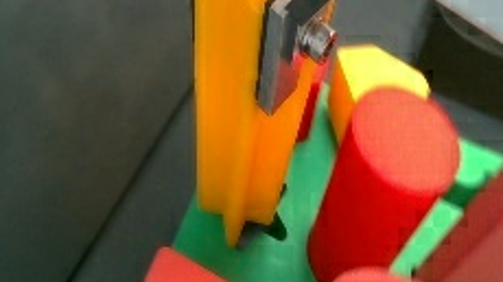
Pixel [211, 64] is 172 mm above the table.
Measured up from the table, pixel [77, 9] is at 93 mm.
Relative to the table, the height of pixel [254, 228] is 48 mm.
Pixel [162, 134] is 0 mm above the table.
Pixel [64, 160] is 45 mm above the table.
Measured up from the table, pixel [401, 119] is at 150 mm.
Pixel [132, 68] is 47 mm above the table.
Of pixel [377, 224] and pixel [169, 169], pixel [377, 224] is higher.
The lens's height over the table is 274 mm.
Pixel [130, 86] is 41 mm above the table.
